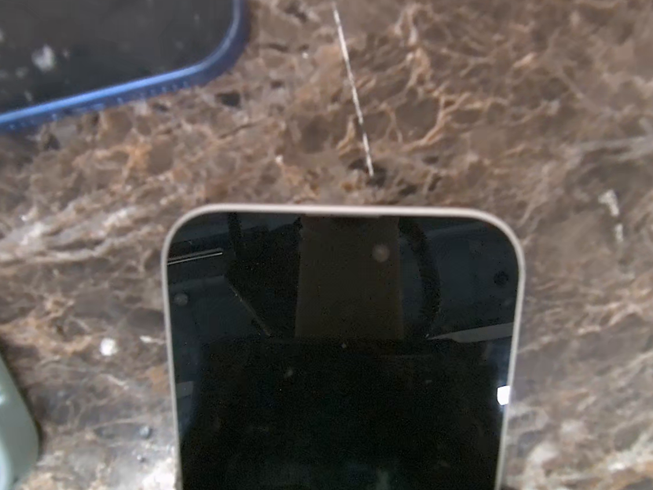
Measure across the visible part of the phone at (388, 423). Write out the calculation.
Actual size ≈ 7.5 cm
Edges: (176, 423), (504, 423)
Size in the image = 504 - 176 = 328 px
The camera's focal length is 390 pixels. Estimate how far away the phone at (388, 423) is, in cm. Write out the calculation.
Depth = focal length × actual size / size in the image = 390 × 7.5 / 328 = 8.9 cm
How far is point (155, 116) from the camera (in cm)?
8.1
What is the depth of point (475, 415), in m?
0.088
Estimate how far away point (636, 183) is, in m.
0.083
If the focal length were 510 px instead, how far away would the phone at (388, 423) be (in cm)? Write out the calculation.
Depth = focal length × actual size / size in the image = 510 × 7.5 / 328 = 11.7 cm
